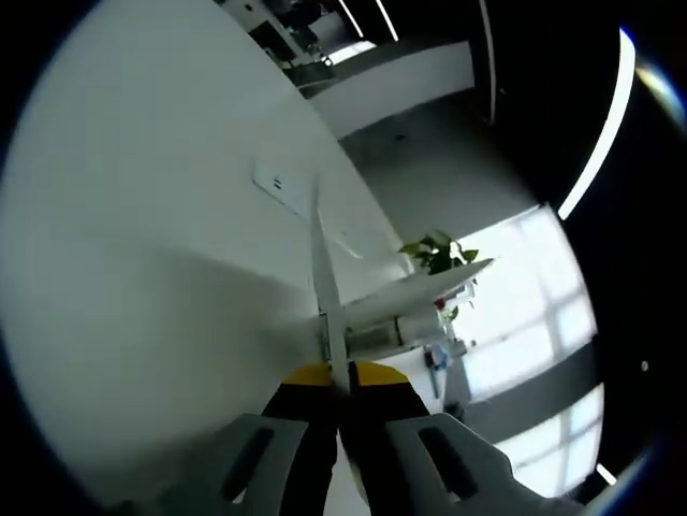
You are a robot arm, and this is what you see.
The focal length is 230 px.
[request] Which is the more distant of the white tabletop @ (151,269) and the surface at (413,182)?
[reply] surface at (413,182)
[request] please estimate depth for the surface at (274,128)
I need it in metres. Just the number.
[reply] 0.320
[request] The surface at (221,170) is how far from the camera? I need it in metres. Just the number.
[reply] 0.176
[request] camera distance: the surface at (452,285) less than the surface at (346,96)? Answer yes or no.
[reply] Yes
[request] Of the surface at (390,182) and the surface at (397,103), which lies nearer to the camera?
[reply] surface at (397,103)
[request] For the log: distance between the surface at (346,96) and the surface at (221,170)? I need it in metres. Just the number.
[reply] 2.530
